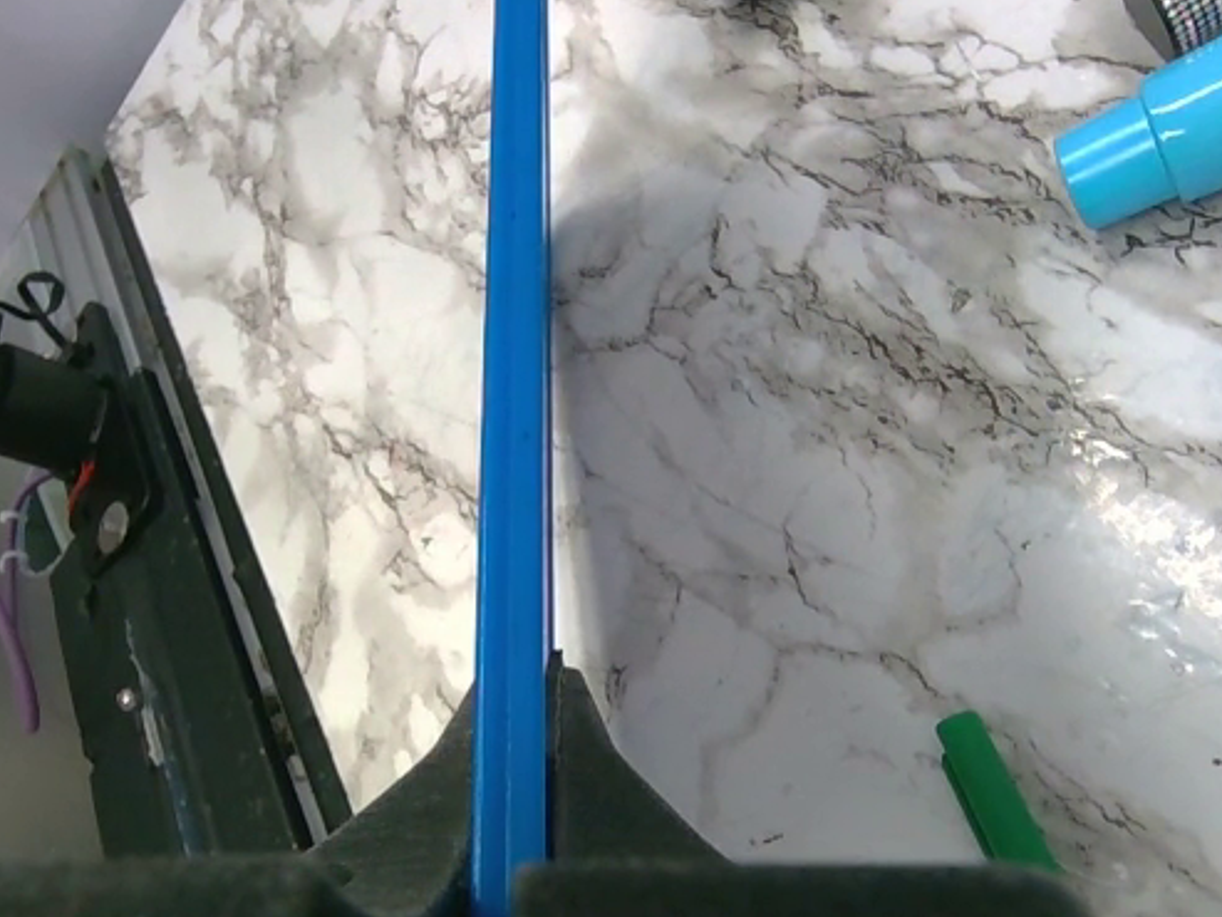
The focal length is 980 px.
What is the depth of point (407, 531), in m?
0.389
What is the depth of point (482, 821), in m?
0.083
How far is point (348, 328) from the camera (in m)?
0.447
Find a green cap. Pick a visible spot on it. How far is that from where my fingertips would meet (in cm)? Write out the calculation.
Where the fingertips would meet: at (537, 689), depth ≈ 14.9 cm
Green cap: at (992, 791), depth ≈ 22.7 cm
Forward = object depth - fingertip depth = 22.7 - 14.9 = 7.8 cm
Right of the fingertips ≈ 10.3 cm
Down from the fingertips ≈ 3.4 cm
Distance = √(forward² + right² + down²) = √(7.8² + 10.3² + 3.4²) = 13.4 cm
